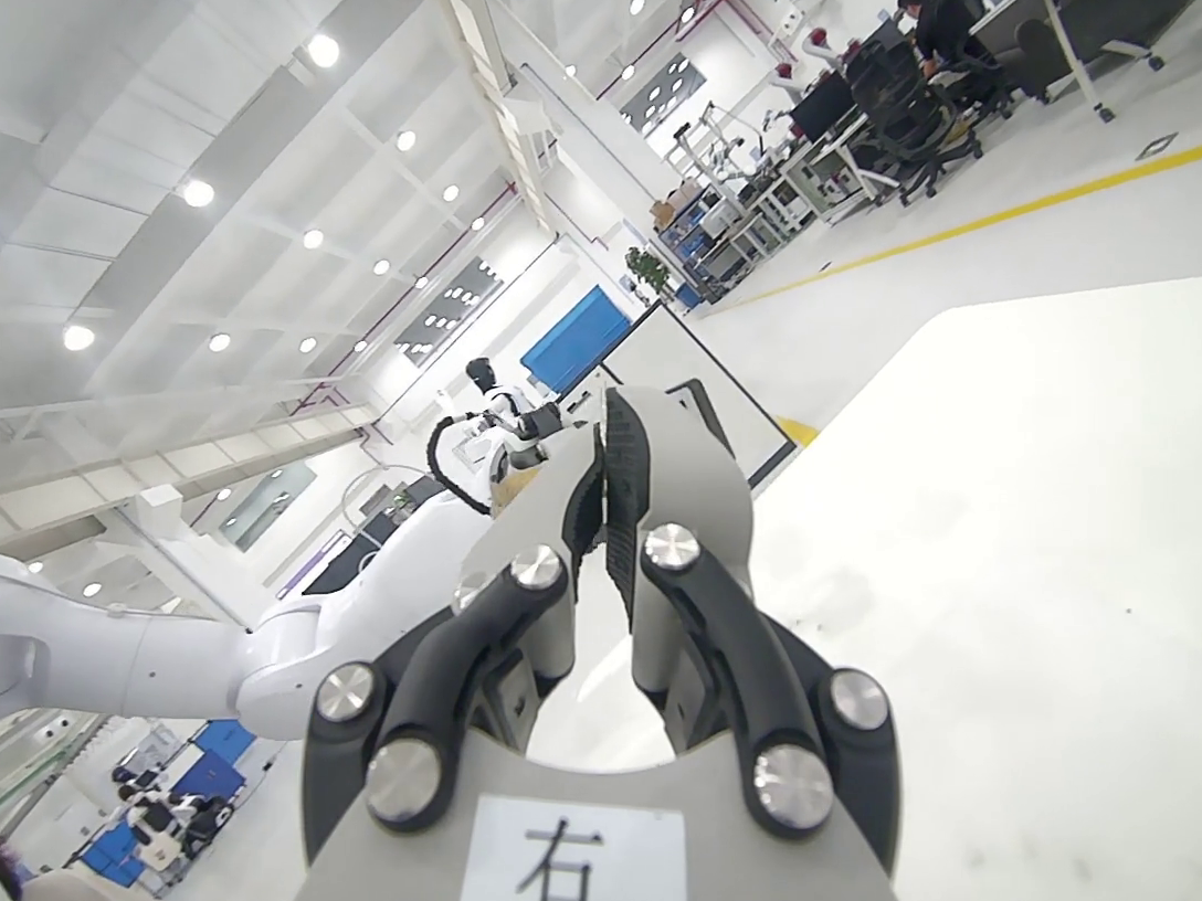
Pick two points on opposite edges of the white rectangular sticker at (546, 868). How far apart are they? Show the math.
Real span ≈ 2.5 cm
Edges: (468, 861), (687, 881)
Apparent span = √((687 - 468)² + (881 - 861)²) = 220 px
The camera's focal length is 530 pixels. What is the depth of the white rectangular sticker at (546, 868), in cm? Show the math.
Distance = focal length × real span / apparent span = 530 × 2.5 / 220 = 6.0 cm
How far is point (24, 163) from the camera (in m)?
2.654
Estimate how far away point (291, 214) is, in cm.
443.7
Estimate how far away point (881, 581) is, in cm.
35.4
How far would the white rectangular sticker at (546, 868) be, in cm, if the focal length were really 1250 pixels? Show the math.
Distance = focal length × real span / apparent span = 1250 × 2.5 / 220 = 14.2 cm
